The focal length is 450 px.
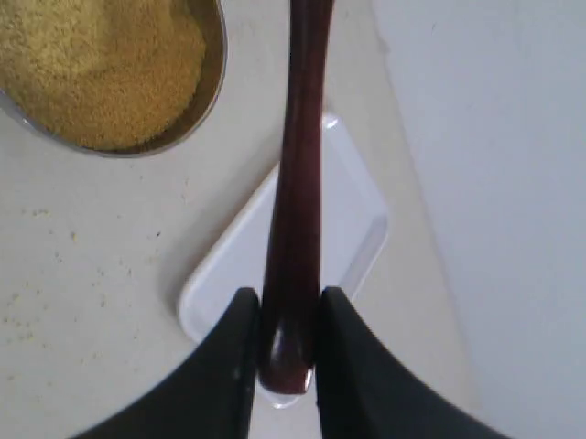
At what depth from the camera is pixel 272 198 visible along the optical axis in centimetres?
41.7

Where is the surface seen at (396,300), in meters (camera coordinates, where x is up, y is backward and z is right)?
(-0.133, -0.598, 0.139)

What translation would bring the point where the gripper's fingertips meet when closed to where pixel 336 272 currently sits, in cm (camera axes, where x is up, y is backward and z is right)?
(-4.8, -37.9, 5.1)

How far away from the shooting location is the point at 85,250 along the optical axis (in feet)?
0.988

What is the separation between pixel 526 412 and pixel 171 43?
2.785ft

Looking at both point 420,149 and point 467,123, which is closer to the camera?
point 467,123

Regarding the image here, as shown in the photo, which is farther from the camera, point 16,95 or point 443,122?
point 443,122

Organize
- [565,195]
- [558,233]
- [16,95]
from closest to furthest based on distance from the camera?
[16,95]
[565,195]
[558,233]

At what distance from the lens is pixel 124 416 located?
0.064 metres

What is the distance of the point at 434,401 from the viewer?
2.76 inches

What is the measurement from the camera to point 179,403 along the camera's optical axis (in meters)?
0.067

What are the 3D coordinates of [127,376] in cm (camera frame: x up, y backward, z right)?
(-12.8, -33.1, -11.9)

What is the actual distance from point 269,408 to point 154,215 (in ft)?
0.762

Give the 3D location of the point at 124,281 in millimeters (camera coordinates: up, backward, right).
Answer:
(-58, -323, -118)

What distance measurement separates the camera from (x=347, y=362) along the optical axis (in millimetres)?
81

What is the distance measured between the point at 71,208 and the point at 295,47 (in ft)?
0.764

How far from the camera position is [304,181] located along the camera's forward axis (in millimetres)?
109

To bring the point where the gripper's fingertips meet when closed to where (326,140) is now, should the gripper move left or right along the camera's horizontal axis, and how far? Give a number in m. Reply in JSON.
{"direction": "right", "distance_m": 0.037}

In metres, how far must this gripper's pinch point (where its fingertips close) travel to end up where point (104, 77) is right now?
0.203

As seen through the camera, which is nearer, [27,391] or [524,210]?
[27,391]

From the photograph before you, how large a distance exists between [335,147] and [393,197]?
0.138 metres

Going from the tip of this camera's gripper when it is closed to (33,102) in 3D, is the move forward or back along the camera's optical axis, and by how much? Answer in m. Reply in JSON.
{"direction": "forward", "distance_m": 0.107}

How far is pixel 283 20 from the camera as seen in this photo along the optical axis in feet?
1.350

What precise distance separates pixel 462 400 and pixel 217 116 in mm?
681

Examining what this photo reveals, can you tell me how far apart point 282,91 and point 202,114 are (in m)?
0.153

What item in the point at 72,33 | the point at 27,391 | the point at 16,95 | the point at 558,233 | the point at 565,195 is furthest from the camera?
the point at 558,233

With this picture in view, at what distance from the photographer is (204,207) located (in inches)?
14.41
